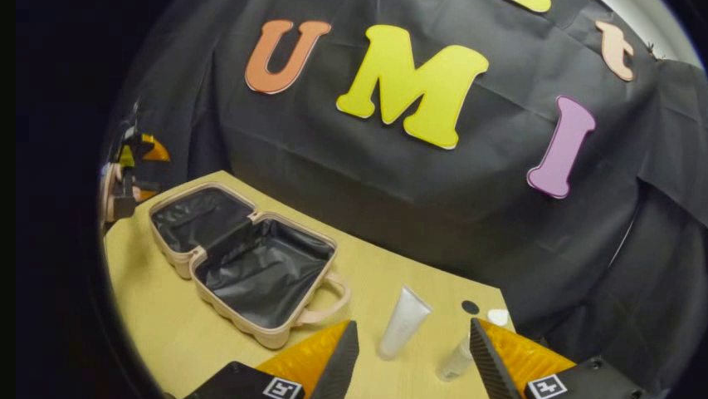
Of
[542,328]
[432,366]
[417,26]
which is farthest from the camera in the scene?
[542,328]

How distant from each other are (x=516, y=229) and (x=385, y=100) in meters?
0.572

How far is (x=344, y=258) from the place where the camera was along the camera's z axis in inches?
28.92

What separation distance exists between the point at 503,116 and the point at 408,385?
2.457ft

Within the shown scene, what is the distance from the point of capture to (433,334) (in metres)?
0.508

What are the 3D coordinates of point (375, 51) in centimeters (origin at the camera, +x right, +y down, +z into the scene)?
(3.9, -49.8, 69.9)

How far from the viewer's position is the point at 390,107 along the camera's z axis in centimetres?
72.2

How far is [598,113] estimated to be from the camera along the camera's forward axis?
53.2cm

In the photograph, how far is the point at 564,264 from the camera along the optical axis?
0.688 m

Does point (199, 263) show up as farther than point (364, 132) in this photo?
No

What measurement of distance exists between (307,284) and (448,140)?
54.0cm

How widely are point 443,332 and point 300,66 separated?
0.952 meters

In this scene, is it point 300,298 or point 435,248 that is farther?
point 435,248

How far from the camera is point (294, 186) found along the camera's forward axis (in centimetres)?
89.0

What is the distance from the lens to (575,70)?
0.524m

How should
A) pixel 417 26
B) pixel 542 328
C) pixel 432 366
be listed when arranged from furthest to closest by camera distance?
pixel 542 328 → pixel 417 26 → pixel 432 366

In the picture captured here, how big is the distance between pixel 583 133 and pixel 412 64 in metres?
0.543

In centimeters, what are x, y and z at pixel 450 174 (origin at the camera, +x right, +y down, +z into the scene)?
(25.7, -8.2, 70.1)

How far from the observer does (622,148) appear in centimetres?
53.7

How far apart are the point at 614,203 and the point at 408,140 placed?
2.386ft

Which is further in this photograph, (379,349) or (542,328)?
(542,328)

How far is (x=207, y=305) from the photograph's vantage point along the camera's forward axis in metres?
0.431

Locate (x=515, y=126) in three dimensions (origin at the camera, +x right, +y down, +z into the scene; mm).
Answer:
(419, -236, 617)
